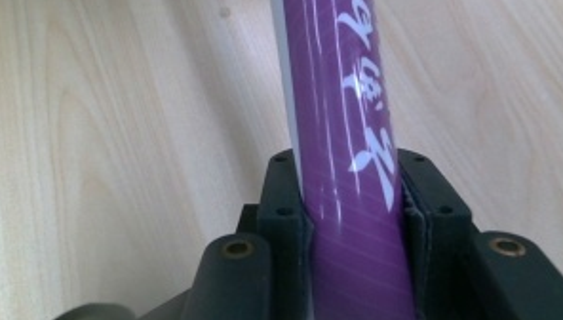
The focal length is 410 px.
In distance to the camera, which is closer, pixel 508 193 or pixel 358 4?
pixel 358 4

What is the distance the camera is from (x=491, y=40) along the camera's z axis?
0.664ft

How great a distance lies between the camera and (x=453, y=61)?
199 mm

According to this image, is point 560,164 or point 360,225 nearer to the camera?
point 360,225

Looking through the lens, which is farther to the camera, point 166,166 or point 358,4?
point 166,166

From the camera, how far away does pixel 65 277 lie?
0.165 meters

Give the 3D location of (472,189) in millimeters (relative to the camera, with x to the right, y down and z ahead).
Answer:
(84, 13, 177)

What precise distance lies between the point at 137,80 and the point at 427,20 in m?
0.146

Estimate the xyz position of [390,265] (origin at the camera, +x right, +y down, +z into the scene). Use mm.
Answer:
(21, 20, 78)

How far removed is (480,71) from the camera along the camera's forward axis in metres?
0.197

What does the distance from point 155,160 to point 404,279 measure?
131 mm

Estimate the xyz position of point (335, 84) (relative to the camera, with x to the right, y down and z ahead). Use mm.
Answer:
(11, -15, 80)

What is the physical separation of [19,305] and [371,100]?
0.156 meters

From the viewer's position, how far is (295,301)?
0.079m

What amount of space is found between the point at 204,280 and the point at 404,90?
15.6cm

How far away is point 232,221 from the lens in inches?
6.81

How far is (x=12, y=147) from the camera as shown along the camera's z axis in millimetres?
183

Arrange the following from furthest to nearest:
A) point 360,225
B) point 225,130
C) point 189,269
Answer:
point 225,130 > point 189,269 > point 360,225

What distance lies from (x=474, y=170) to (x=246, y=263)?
5.73 inches

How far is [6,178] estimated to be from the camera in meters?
0.178

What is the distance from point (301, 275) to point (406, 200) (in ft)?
0.085

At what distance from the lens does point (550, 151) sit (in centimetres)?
18.2

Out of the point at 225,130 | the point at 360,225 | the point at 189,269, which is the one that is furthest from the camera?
the point at 225,130
